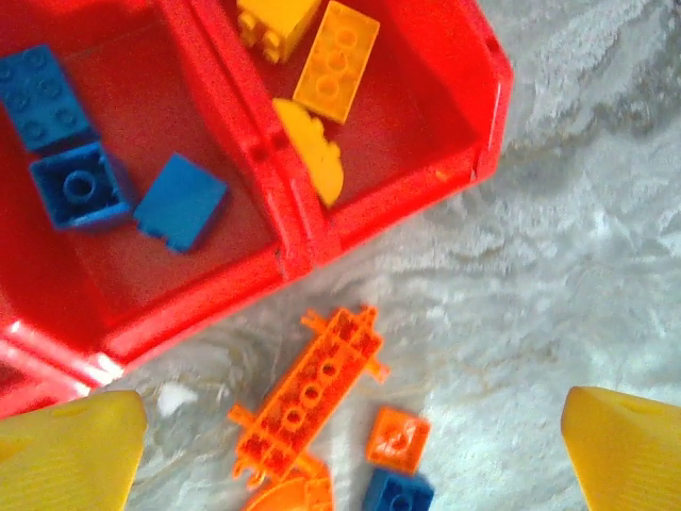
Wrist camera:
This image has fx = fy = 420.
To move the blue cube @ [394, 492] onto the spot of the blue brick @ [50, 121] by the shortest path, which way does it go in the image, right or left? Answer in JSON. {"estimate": "left"}
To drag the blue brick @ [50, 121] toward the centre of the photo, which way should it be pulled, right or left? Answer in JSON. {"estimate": "right"}
